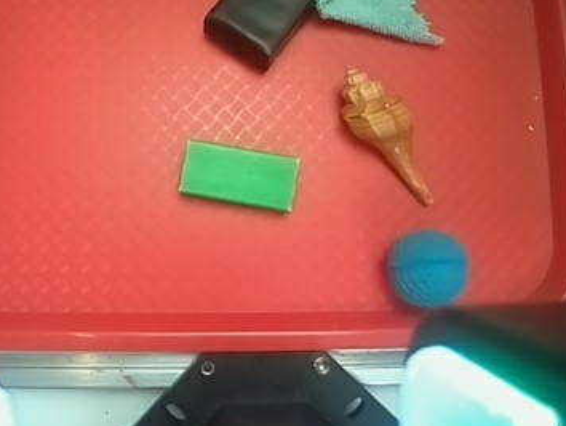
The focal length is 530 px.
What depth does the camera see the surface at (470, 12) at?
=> 32.3 centimeters
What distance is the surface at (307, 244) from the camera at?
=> 29.8 centimeters
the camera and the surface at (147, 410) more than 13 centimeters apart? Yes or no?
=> yes
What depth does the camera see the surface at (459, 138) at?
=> 31.6 centimeters
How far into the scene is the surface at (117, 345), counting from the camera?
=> 27.0 centimeters
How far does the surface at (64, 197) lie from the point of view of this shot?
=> 28.1 centimeters
